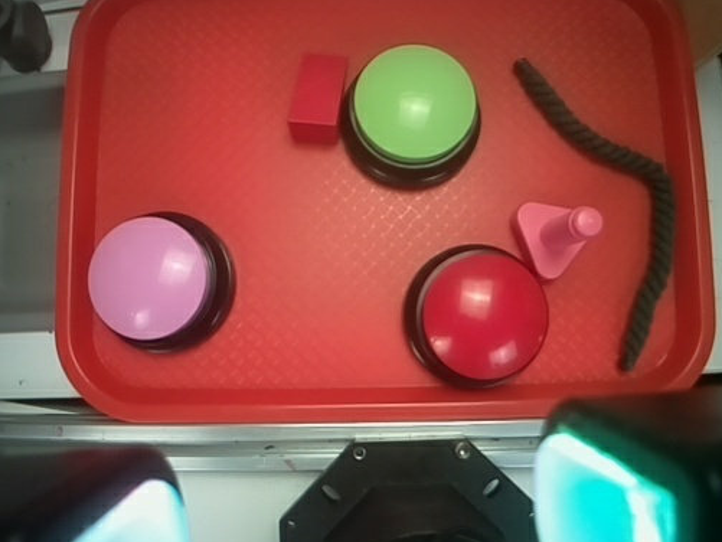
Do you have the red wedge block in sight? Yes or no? Yes.
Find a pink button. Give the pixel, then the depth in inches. (x=149, y=278), 11 in
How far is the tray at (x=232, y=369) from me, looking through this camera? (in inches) 11
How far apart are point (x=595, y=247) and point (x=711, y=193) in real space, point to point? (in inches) 4
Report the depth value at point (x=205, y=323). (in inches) 11
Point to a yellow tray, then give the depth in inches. No yellow tray visible.
